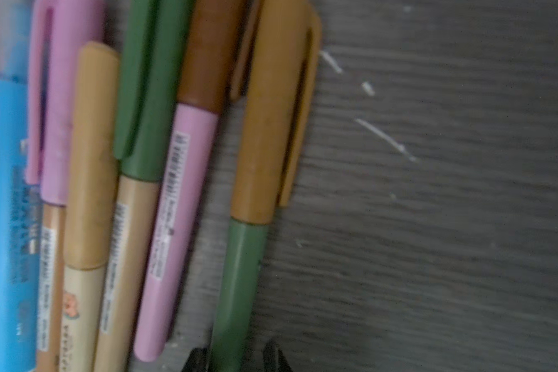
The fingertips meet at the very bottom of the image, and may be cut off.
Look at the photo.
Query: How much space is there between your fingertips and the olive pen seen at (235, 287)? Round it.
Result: 3 centimeters
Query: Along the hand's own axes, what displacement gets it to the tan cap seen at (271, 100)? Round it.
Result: 1 centimeter right; 8 centimeters up; 2 centimeters forward
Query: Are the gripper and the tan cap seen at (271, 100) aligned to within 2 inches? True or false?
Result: false
